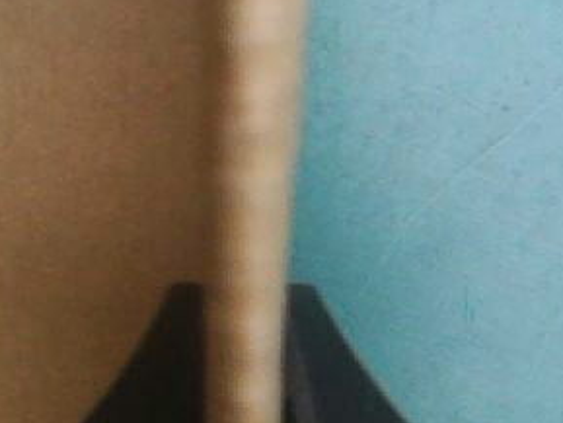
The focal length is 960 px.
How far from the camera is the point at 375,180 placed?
278mm

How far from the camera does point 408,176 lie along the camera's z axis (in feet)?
0.91

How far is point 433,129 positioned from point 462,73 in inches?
0.72

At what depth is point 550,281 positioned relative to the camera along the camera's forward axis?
0.28 meters

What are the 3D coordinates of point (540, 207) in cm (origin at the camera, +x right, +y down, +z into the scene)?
(7.3, -0.2, 27.8)

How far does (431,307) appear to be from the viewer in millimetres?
279

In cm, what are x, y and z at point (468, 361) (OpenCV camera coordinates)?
(5.2, 4.1, 27.9)

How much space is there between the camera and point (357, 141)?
0.911ft

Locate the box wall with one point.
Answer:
[250, 67]

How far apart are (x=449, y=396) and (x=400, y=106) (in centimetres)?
8.2

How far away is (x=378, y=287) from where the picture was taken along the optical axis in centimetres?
27.9

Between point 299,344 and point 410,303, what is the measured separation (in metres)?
0.18

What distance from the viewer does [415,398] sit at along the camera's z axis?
0.28 m

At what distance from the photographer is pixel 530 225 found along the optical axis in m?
0.28
